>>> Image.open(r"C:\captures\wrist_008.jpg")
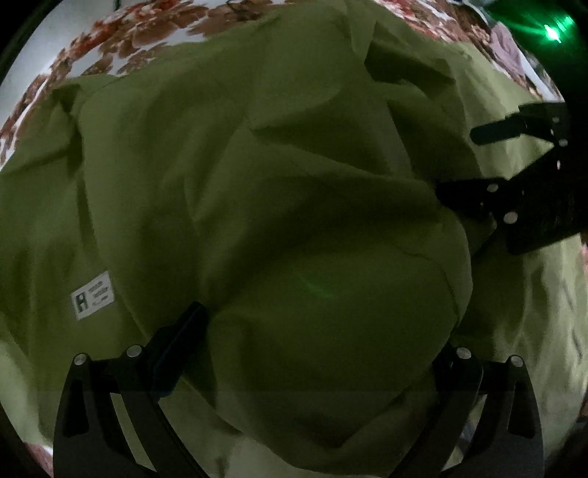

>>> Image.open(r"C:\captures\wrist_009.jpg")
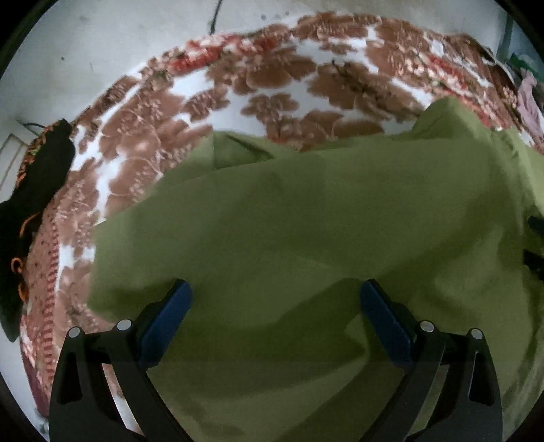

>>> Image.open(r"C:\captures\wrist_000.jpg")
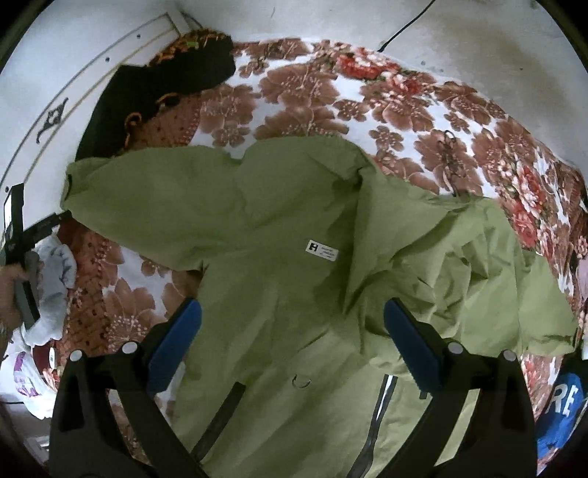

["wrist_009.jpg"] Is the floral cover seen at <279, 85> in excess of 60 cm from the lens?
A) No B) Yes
A

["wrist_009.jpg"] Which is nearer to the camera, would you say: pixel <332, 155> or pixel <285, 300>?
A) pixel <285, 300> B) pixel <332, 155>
A

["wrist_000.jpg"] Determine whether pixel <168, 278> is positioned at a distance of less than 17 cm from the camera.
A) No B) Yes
A

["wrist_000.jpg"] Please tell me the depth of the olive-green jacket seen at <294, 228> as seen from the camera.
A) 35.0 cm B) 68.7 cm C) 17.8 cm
A

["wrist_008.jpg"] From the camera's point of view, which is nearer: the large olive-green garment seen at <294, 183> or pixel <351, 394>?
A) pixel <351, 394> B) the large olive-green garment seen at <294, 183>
A

